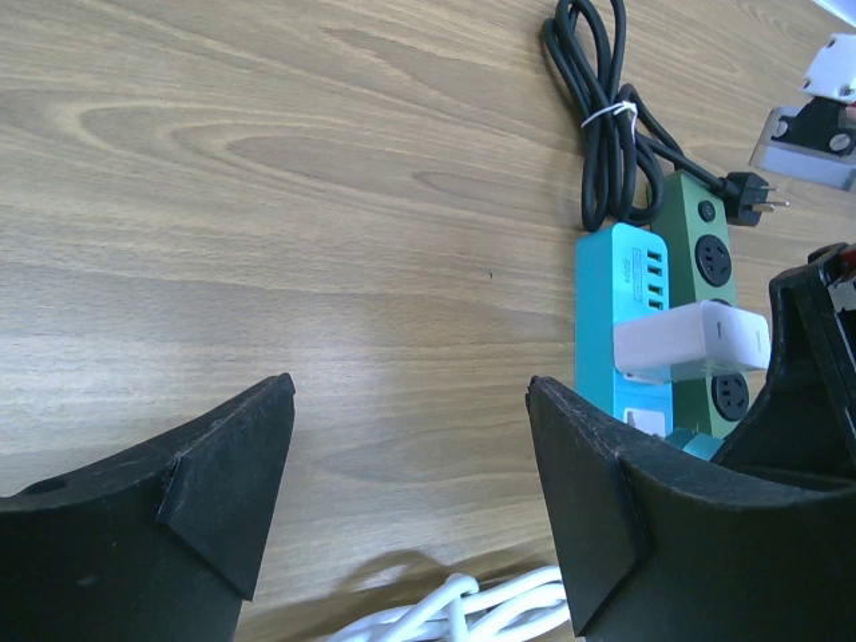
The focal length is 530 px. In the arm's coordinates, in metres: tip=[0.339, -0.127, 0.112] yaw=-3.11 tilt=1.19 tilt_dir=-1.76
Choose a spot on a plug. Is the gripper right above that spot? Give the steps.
Plug: at (744, 194)
Where the gripper would land: (314, 412)
Error right in the image ≈ 0.279 m
Error up in the image ≈ 0.154 m
Image right, in the arm's axes = (cos(yaw), sin(yaw)) = (cos(-3.11), sin(-3.11)) = (-1.000, -0.032)
Image up, in the arm's axes = (-sin(yaw), cos(yaw)) = (0.032, -1.000)
Move = error right × image right + error up × image up = 0.279 × (-1.000, -0.032) + 0.154 × (0.032, -1.000) = (-0.274, -0.163) m
New position = tip + move = (0.339, -0.127) + (-0.274, -0.163) = (0.065, -0.290) m
Length of the move = √((-0.274)² + (-0.163)²) = 0.319 m
Lined up (within 0.02 m)? 0.319 ≥ 0.02, so no
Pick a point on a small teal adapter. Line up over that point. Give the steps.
Small teal adapter: at (622, 260)
Where the gripper would land: (314, 412)
Error right in the image ≈ 0.169 m
Error up in the image ≈ 0.092 m
Image right, in the arm's axes = (cos(yaw), sin(yaw)) = (cos(-3.11), sin(-3.11)) = (-1.000, -0.032)
Image up, in the arm's axes = (-sin(yaw), cos(yaw)) = (0.032, -1.000)
Move = error right × image right + error up × image up = 0.169 × (-1.000, -0.032) + 0.092 × (0.032, -1.000) = (-0.166, -0.097) m
New position = tip + move = (0.339, -0.127) + (-0.166, -0.097) = (0.173, -0.224) m
Length of the move = √((-0.166)² + (-0.097)²) = 0.192 m
Already lined up (within 0.02 m)? 0.192 ≥ 0.02, so no
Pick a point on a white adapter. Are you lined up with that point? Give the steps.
White adapter: at (700, 340)
Where the gripper would land: (314, 412)
Error right in the image ≈ 0.160 m
Error up in the image ≈ 0.033 m
Image right, in the arm's axes = (cos(yaw), sin(yaw)) = (cos(-3.11), sin(-3.11)) = (-1.000, -0.032)
Image up, in the arm's axes = (-sin(yaw), cos(yaw)) = (0.032, -1.000)
Move = error right × image right + error up × image up = 0.160 × (-1.000, -0.032) + 0.033 × (0.032, -1.000) = (-0.159, -0.038) m
New position = tip + move = (0.339, -0.127) + (-0.159, -0.038) = (0.180, -0.165) m
Length of the move = √((-0.159)² + (-0.038)²) = 0.163 m
Lined up (within 0.02 m)? 0.163 ≥ 0.02, so no
